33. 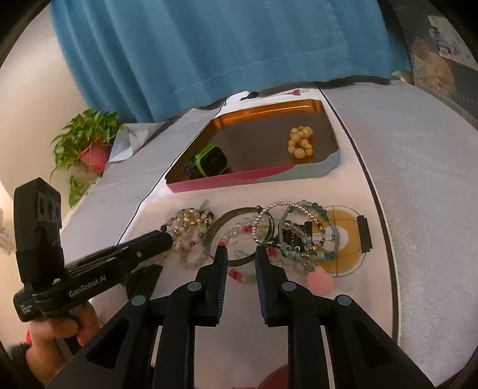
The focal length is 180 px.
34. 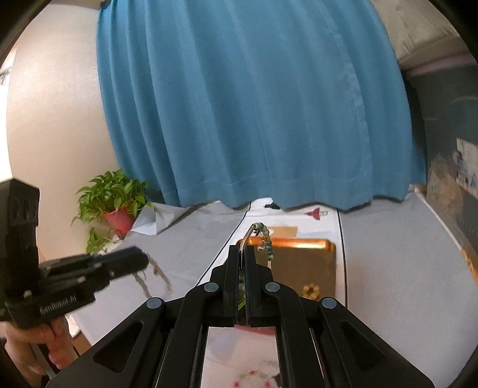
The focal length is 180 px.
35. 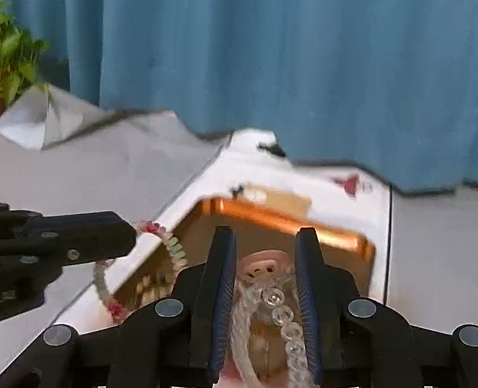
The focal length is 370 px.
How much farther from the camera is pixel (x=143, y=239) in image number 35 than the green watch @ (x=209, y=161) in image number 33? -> 0.247 m
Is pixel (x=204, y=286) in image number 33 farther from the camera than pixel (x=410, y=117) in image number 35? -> no
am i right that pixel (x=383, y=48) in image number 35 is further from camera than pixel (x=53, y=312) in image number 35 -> yes
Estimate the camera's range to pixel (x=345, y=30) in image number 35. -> 0.499 m
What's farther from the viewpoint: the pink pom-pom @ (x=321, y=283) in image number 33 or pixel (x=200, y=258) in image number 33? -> pixel (x=200, y=258) in image number 33
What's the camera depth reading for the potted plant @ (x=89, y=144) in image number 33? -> 0.533 m
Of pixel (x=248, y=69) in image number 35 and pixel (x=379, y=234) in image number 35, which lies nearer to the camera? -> pixel (x=379, y=234) in image number 35
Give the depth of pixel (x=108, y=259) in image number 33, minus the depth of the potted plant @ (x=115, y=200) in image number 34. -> -0.454 m
